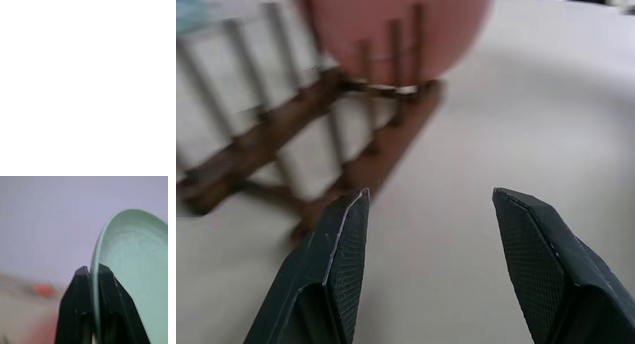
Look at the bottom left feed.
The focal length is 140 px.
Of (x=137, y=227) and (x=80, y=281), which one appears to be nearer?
(x=80, y=281)

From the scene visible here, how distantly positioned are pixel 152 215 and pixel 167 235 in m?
0.039

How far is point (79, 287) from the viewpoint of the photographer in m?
0.067

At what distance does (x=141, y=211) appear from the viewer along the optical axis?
0.153 meters

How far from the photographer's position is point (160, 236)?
17.5 cm

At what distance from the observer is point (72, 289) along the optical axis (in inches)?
2.61

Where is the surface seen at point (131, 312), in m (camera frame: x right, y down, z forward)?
(0.021, 0.023, 0.062)

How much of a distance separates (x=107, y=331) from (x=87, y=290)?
0.020 m

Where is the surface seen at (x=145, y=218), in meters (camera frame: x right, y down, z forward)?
(0.069, -0.046, 0.158)

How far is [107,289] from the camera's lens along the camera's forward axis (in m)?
0.069

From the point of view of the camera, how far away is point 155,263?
0.531ft

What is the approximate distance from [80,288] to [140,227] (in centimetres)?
11.9

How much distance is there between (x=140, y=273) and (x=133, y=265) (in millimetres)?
13

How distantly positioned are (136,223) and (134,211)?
0.51 inches

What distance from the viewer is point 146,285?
140 millimetres

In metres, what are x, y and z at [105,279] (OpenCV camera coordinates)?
(0.011, 0.010, 0.073)

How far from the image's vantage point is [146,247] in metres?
0.156

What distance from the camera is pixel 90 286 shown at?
70 millimetres

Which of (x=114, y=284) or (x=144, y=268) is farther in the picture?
(x=144, y=268)

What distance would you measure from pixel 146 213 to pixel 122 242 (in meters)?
0.054

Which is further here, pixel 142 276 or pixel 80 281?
pixel 142 276
